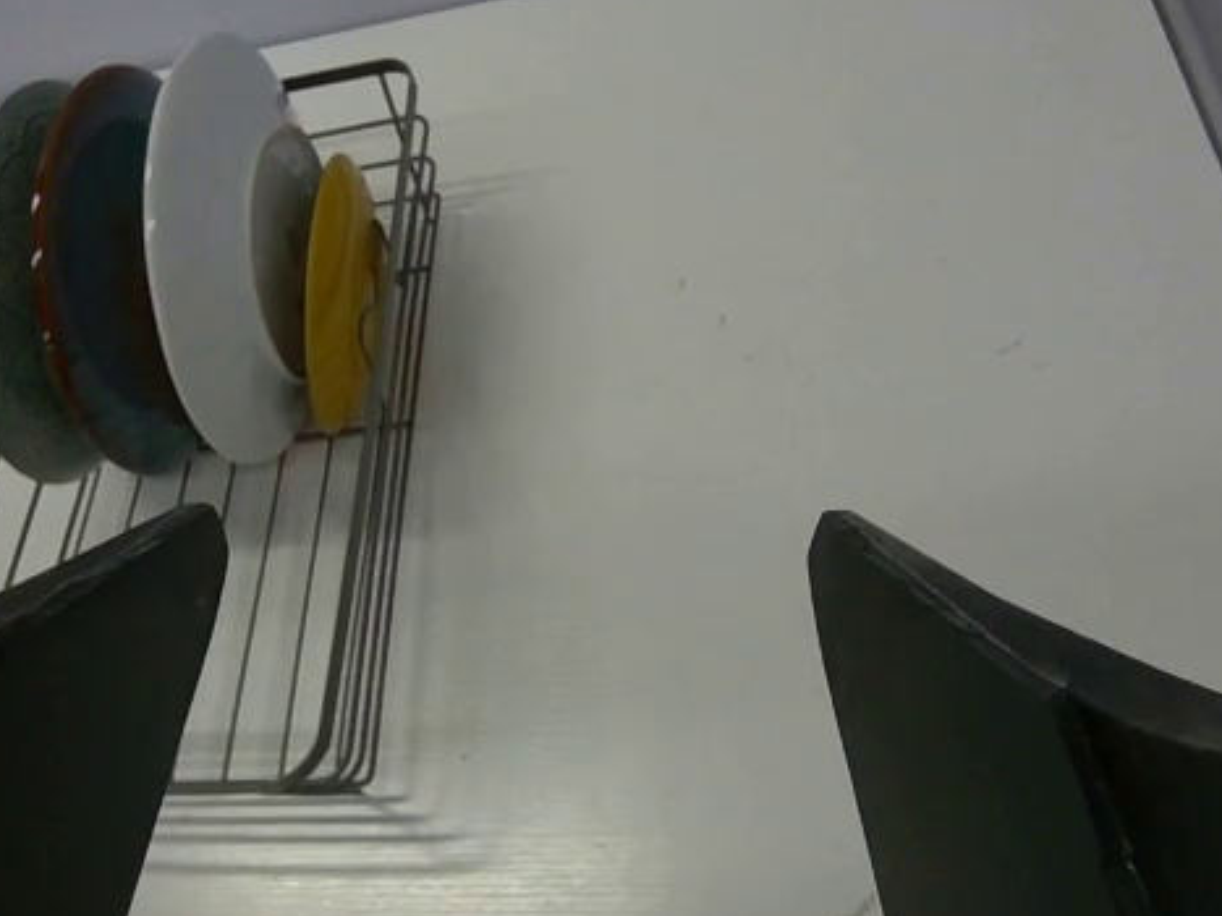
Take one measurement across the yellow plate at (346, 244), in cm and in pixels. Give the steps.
Actual span ≈ 13.8 cm
Edges: (336, 430), (352, 161)
Span in the image = √((352 − 336)² + (430 − 161)²) = 269 px
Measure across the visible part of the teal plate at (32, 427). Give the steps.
Actual span ≈ 17.9 cm
Edges: (2, 106), (33, 476)
Span in the image = √((33 − 2)² + (476 − 106)²) = 371 px
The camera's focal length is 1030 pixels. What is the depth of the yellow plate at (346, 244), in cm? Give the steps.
Depth = focal length × actual span / span in the image = 1030 × 13.8 / 269 = 52.8 cm
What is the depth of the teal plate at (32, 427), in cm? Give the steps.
Depth = focal length × actual span / span in the image = 1030 × 17.9 / 371 = 49.7 cm
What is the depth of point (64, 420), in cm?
50.5
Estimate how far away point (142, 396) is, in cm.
49.8
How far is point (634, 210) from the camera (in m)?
0.63
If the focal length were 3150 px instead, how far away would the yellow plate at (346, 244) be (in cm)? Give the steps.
Depth = focal length × actual span / span in the image = 3150 × 13.8 / 269 = 161.6 cm
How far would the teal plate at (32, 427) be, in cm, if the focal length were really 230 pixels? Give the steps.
Depth = focal length × actual span / span in the image = 230 × 17.9 / 371 = 11.1 cm
